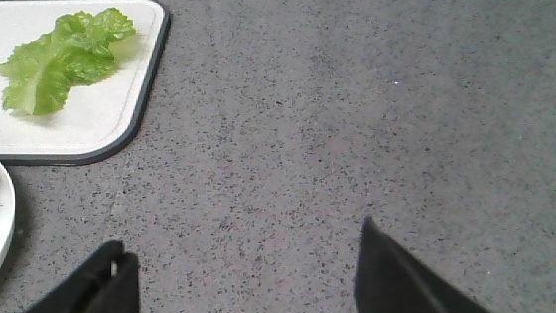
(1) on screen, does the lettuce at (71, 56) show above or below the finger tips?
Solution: The lettuce at (71, 56) appears above the finger tips in the frame.
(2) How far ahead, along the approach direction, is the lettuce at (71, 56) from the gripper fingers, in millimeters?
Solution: Something like 352 mm.
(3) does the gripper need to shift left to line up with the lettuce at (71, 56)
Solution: Yes.
